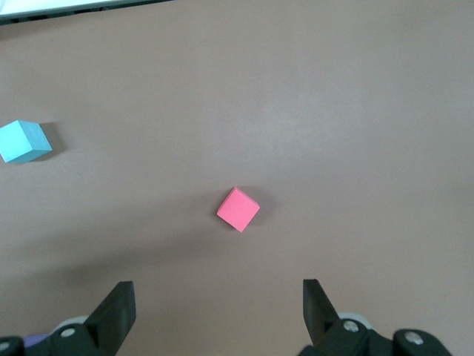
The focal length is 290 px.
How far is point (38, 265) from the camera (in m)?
0.608
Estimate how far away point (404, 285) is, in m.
0.612
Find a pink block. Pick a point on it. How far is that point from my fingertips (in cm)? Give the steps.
Where the fingertips would meet: pixel (219, 283), depth ≈ 16.4 cm
Pink block: pixel (238, 209), depth ≈ 54.2 cm
Forward = object depth − fingertip depth = 54.2 − 16.4 = 37.8 cm
Right of the fingertips ≈ 0.9 cm
Down from the fingertips ≈ -0.3 cm
Distance = √(forward² + right² + down²) = √(37.8² + 0.9² + (-0.3)²) = 37.8 cm
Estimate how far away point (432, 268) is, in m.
0.609
